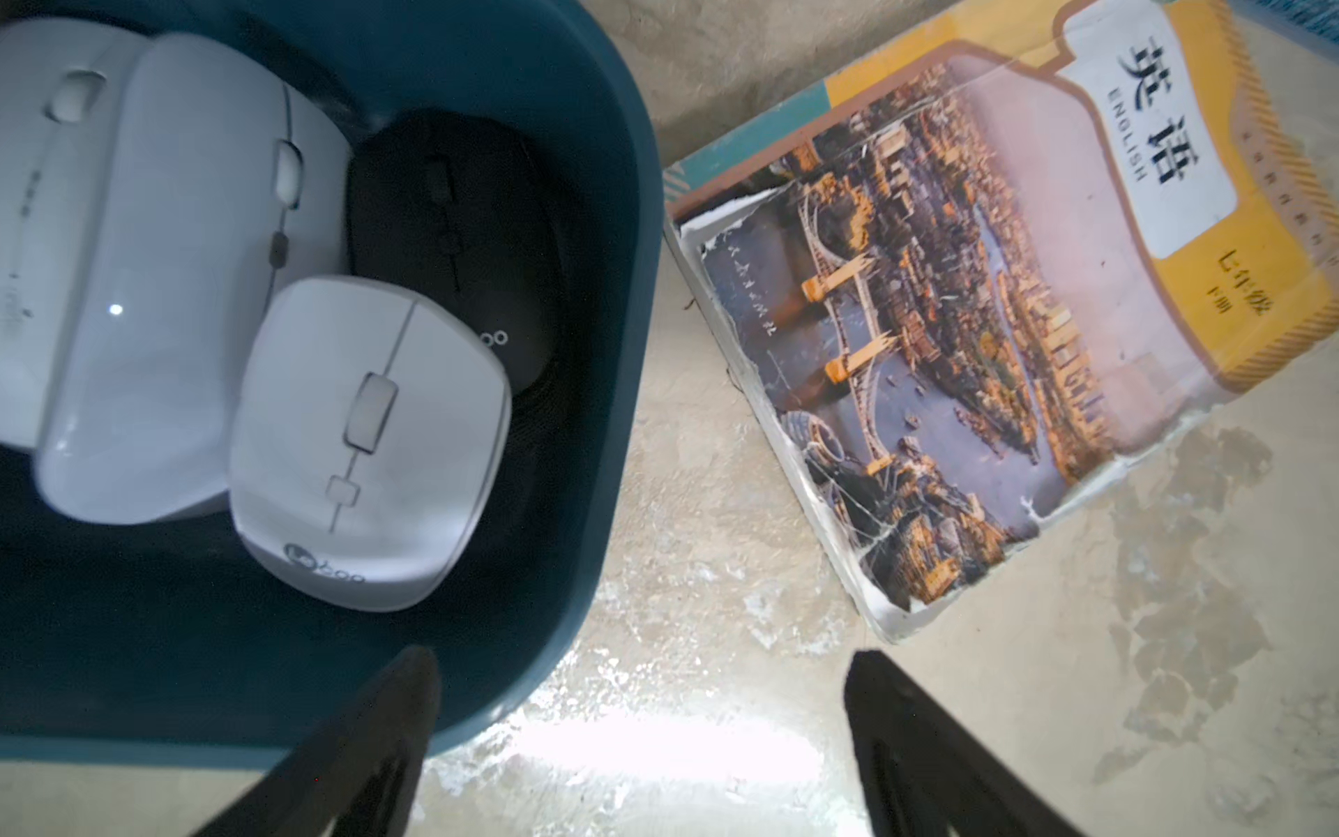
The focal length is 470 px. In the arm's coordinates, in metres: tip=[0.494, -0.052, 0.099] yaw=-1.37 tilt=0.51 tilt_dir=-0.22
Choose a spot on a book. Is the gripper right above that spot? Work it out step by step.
Book: pixel (978, 305)
Going straight down, the gripper lands at: (602, 553)
Error right in the picture: about 0.143 m
Error up in the picture: about 0.085 m
Picture right, in the arm's axes = (cos(yaw), sin(yaw)) = (cos(-1.37), sin(-1.37)) = (0.199, -0.980)
Picture up, in the arm's axes = (-sin(yaw), cos(yaw)) = (0.980, 0.199)
Move = error right * picture right + error up * picture up = 0.143 * (0.199, -0.980) + 0.085 * (0.980, 0.199) = (0.112, -0.123) m
Goal = tip + move = (0.494, -0.052) + (0.112, -0.123) = (0.606, -0.175) m
Distance to move = sqrt(0.112^2 + (-0.123)^2) = 0.166 m
Lined up (within 0.02 m)? 0.166 >= 0.02, so no
